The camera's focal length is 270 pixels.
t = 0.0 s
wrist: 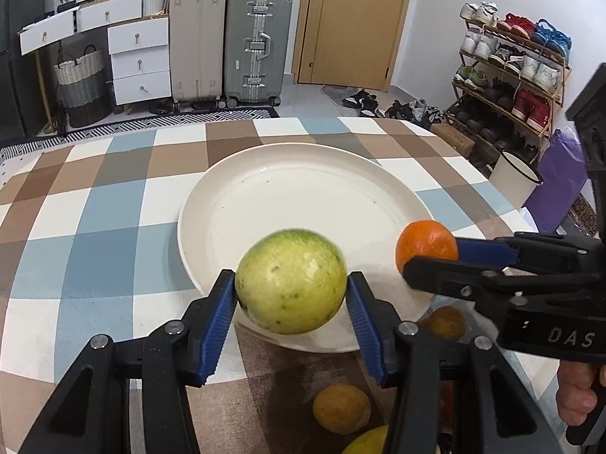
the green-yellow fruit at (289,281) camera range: 10 centimetres
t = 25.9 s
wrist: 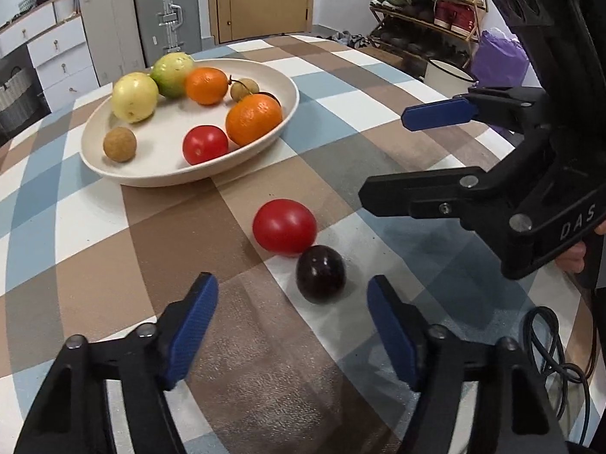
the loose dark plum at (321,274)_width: 3 centimetres
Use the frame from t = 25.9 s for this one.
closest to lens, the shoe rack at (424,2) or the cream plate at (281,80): the cream plate
